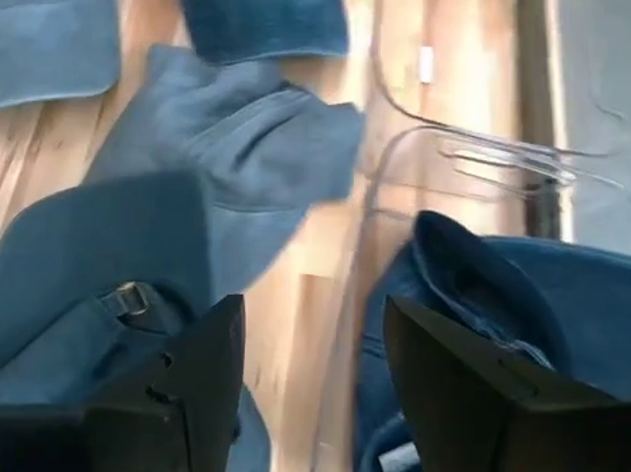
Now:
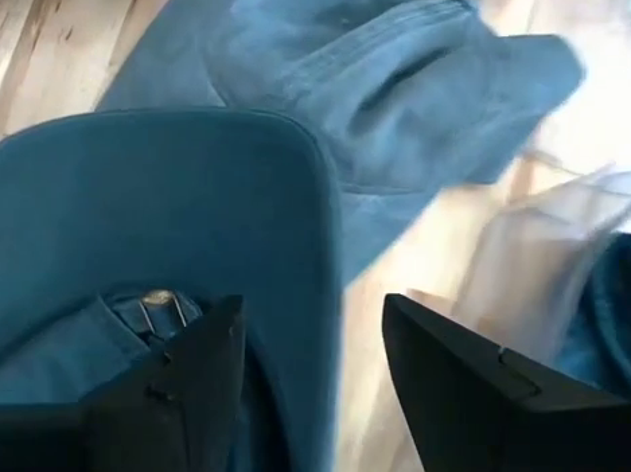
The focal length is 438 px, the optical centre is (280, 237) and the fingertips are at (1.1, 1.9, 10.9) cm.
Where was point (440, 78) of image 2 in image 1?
[283, 135]
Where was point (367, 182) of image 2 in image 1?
[255, 204]
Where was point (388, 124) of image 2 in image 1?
[255, 166]
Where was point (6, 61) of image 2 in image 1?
[19, 166]
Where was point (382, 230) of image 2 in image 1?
[276, 236]
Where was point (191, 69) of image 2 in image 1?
[137, 151]
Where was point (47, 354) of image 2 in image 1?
[61, 331]
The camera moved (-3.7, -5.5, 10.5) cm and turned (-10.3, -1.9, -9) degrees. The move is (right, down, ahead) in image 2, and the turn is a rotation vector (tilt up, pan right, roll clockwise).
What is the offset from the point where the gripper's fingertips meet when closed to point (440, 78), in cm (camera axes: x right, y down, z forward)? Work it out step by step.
In image 1: (283, 135)
Lens distortion: small
With the camera's turn undone = (283, 135) rotated by (10.3, 1.9, 9) degrees = (322, 51)
Parallax in x = 322 − 440 = -118 px
Pixels from centre = 322 − 280 = 42 px
Depth = (focal length × move right − pixels from centre × move ahead) ÷ parallax = (438 × (-3.7) − 42 × 10.5) ÷ (-118) = (-1620.6 − 441) ÷ (-118) = -2061.6 ÷ (-118) = 17.5 cm
Right of the camera = (x − centre x) × depth ÷ focal length = (440 − 280) × 17.5 ÷ 438 = 6.4 cm
Down from the camera = (y − centre y) × depth ÷ focal length = (78 − 237) × 17.5 ÷ 438 = -6.4 cm
Offset = (right, down, depth) − fingertips = (6.4, -6.4, 17.5) − (1.1, 1.9, 10.9) = (5.3, -8.3, 6.6) cm
Is that point where the fingertips would close? no
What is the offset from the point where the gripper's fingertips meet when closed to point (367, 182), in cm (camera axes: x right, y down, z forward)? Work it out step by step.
In image 1: (255, 204)
Lens distortion: small
With the camera's turn undone = (255, 204) rotated by (10.3, 1.9, 9) degrees = (281, 121)
Parallax in x = 281 − 367 = -86 px
Pixels from centre = 281 − 280 = 1 px
Depth = (focal length × move right − pixels from centre × move ahead) ÷ parallax = (438 × (-3.7) − 1 × 10.5) ÷ (-86) = (-1620.6 − 10.5) ÷ (-86) = -1631.1 ÷ (-86) = 19.0 cm
Right of the camera = (x − centre x) × depth ÷ focal length = (367 − 280) × 19.0 ÷ 438 = 3.8 cm
Down from the camera = (y − centre y) × depth ÷ focal length = (182 − 237) × 19.0 ÷ 438 = -2.4 cm
Offset = (right, down, depth) − fingertips = (3.8, -2.4, 19.0) − (1.1, 1.9, 10.9) = (2.7, -4.3, 8.1) cm
Is that point where the fingertips would close? no
